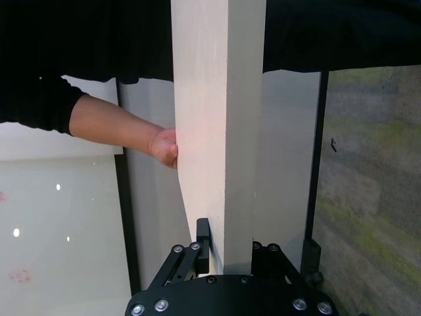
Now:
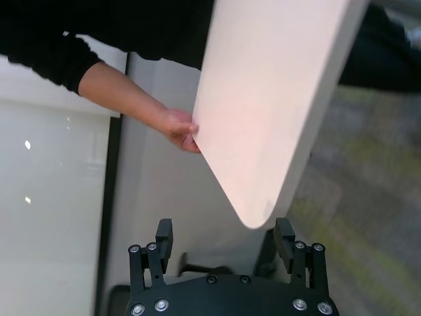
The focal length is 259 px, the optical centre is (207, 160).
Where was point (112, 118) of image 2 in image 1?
[116, 155]
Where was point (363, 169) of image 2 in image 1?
[400, 158]
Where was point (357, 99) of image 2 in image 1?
[375, 80]
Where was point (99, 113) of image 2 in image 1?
[106, 154]
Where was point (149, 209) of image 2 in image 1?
[174, 238]
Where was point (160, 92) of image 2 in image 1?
[160, 119]
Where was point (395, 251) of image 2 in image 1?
out of view
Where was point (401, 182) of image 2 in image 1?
out of view
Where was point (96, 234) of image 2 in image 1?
[126, 274]
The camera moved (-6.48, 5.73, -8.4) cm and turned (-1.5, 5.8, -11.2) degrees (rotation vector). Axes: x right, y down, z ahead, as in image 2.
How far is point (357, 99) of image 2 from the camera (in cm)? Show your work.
Match in image 1: (375, 80)
Lens distortion: small
With the camera's turn undone = (375, 80) rotated by (1.5, -5.8, 11.2) degrees = (353, 108)
Disparity in y = 108 − 99 = 9 px, too small to triangulate
Estimated depth ≈ 114.9 cm
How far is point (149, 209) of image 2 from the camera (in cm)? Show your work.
Match in image 1: (174, 238)
Lens distortion: small
With the camera's turn undone = (174, 238) rotated by (1.5, -5.8, 11.2) degrees = (133, 222)
Disparity in x = 133 − 149 = -16 px
Pixels from centre = 133 − 207 = -74 px
Depth = (focal length × move right − pixels from centre × move ahead) ÷ disparity = (259 × (-6.48) − (-74) × (-8.4)) ÷ (-16) = (-1678.32 − 621.6) ÷ (-16) = -2299.92 ÷ (-16) = 143.7 cm
